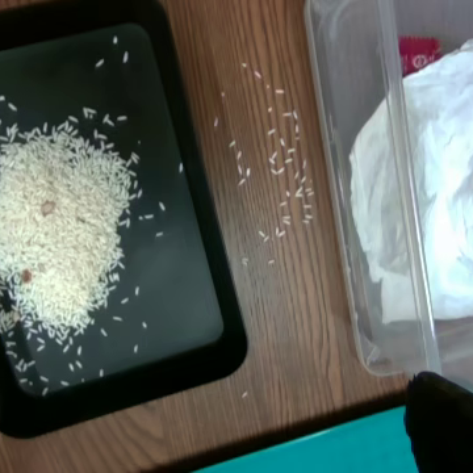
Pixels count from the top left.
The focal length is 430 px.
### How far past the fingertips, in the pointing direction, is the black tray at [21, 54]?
24.5 cm.

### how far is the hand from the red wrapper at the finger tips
29.6 cm.

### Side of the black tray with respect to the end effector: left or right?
Left.

